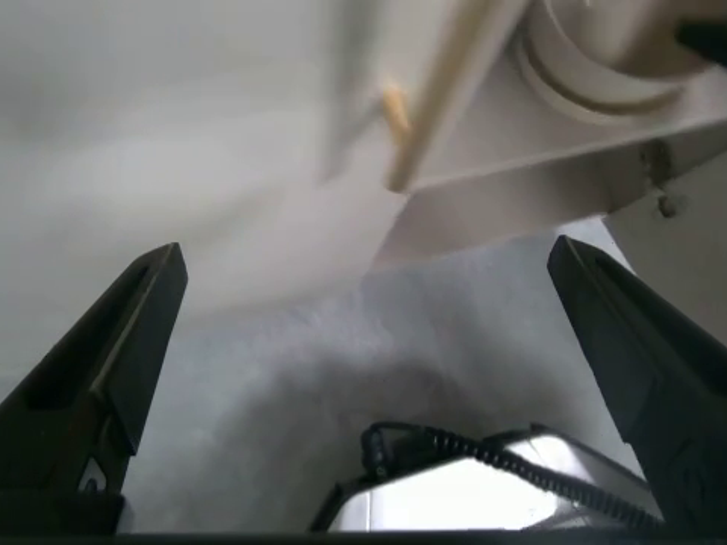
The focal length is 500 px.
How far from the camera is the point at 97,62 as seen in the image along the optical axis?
11.9 cm

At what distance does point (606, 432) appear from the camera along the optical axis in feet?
2.472

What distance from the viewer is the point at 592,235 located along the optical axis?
0.800 metres

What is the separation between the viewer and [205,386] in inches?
26.70

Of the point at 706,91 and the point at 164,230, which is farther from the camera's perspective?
the point at 706,91

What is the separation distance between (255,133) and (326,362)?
22.08 inches

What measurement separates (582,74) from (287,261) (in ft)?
0.820

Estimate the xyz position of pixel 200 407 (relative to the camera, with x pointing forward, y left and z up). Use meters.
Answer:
(0.673, 0.227, -0.188)

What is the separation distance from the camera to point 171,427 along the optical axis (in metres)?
0.663

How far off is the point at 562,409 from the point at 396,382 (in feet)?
0.829

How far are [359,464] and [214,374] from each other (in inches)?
9.45

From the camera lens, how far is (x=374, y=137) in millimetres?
214

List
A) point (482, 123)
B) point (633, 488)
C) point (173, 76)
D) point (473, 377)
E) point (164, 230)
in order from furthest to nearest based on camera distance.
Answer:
point (473, 377)
point (633, 488)
point (482, 123)
point (164, 230)
point (173, 76)

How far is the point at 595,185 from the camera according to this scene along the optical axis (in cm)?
66.8

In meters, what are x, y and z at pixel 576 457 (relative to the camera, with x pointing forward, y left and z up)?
(0.514, -0.214, -0.188)

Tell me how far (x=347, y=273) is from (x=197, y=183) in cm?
31.0

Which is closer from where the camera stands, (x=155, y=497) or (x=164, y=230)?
(x=164, y=230)

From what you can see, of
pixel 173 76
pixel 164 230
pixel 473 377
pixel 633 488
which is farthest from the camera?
pixel 473 377

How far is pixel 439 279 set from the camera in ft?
2.466

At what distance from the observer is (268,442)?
0.683 meters

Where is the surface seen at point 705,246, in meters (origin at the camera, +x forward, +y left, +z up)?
(0.544, -0.358, 0.028)

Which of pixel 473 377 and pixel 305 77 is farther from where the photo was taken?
pixel 473 377

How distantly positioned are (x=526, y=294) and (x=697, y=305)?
0.745 ft
